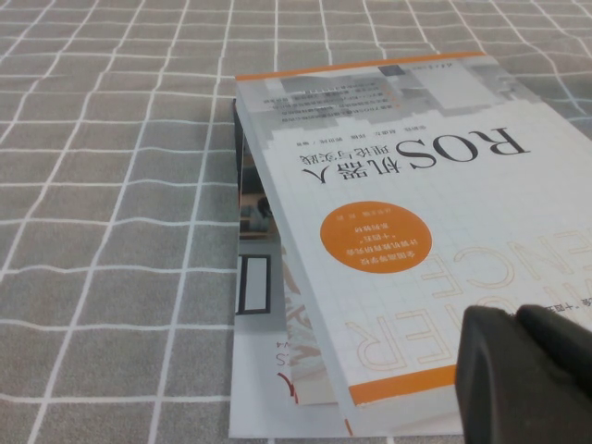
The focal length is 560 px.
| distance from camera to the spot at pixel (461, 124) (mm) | 315 |
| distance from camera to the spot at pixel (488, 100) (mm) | 337 |
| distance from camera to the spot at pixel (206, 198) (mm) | 360 |
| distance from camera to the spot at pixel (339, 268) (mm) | 225 |
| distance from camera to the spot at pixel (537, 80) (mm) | 474 |
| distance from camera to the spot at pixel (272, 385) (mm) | 251 |
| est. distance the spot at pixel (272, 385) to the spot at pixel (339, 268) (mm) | 66 |
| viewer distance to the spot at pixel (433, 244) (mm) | 237 |
